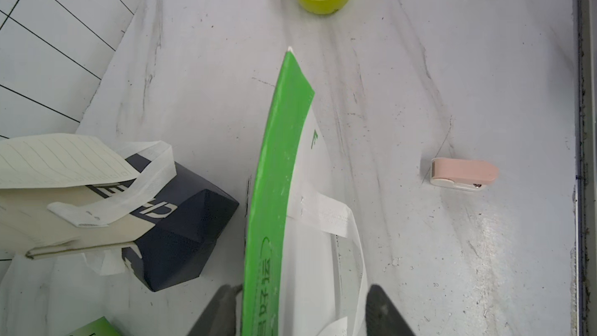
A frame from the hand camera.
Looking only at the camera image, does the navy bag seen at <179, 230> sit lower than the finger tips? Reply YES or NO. NO.
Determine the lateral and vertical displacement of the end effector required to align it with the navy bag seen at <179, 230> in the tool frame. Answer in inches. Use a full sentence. The in-plane displacement from the gripper axis to the navy bag seen at <179, 230> amounts to 4.1 inches to the left and 3.8 inches down.
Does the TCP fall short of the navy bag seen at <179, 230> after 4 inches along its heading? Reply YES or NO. YES
